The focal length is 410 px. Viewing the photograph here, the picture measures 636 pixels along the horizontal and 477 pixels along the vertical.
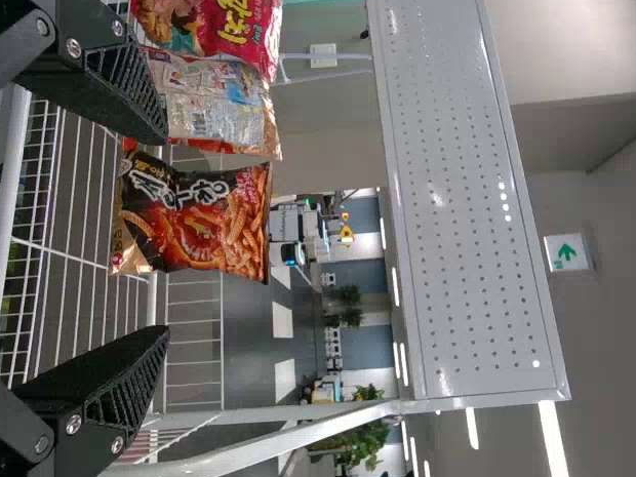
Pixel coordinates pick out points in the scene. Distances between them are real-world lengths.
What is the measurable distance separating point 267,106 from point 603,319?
2446 mm

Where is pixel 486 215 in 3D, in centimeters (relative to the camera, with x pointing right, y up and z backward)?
(23.5, 3.2, -55.8)

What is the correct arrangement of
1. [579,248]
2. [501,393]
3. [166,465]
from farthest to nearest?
[579,248], [501,393], [166,465]

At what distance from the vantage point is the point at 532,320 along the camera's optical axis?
0.519 meters

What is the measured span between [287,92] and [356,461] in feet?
23.556

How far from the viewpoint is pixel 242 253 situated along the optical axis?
0.513m

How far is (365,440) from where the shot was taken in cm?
731.7

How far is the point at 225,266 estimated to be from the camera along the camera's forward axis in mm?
500

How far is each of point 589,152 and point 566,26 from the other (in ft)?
2.291

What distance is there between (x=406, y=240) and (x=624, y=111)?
1802 mm

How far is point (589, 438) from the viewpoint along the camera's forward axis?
7.429 ft

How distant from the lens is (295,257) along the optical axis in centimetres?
454.3

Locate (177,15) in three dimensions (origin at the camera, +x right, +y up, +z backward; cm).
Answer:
(-20.4, 32.6, -58.4)

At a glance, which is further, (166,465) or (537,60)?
(537,60)

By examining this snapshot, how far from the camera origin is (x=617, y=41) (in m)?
1.702

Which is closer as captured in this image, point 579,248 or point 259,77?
point 259,77

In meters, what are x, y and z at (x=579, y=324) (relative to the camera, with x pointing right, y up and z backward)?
(1.536, -0.509, -2.344)

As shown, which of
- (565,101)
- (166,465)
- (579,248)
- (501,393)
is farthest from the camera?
(579,248)

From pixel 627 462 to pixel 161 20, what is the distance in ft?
9.229

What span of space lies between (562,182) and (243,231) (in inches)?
97.12

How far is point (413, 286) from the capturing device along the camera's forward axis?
0.538 meters

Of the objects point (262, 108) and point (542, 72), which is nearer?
point (262, 108)

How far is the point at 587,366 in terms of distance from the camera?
7.514 feet
